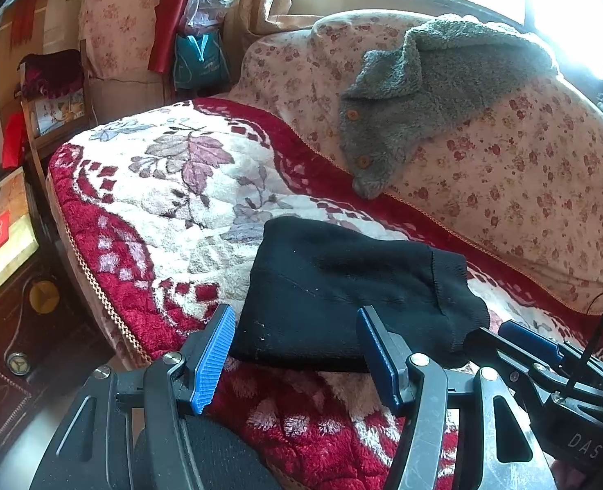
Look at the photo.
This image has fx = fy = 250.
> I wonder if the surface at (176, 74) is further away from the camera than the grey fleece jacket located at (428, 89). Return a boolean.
True
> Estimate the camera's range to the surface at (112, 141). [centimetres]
33.5 centimetres.
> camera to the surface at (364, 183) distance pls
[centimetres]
48.6 centimetres.
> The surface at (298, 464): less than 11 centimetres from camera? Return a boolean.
False
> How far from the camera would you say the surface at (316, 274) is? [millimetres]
229 millimetres.
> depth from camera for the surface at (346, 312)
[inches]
8.0 inches.
